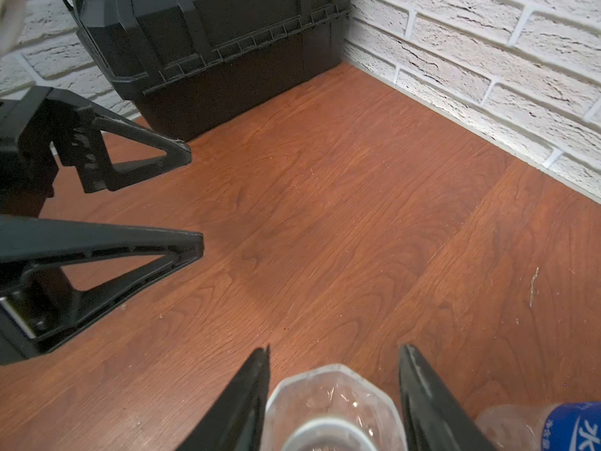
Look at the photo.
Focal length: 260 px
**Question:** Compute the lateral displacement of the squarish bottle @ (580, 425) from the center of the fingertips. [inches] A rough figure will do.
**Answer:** 5 in right

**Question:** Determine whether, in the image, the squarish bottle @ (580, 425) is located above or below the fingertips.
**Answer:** below

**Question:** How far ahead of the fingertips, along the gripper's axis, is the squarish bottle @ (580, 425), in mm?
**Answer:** 22 mm

